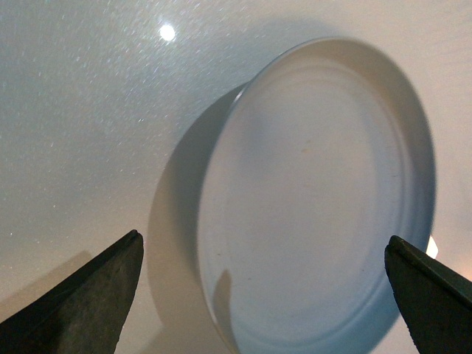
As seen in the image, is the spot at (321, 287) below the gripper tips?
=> Yes.
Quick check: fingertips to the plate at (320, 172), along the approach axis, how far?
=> Around 90 millimeters to go.
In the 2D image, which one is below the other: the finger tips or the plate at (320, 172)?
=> The finger tips appear below the plate at (320, 172) in the 2D image.
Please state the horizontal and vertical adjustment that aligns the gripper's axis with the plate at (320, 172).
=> Shift 46 millimeters to the right and 21 millimeters down.
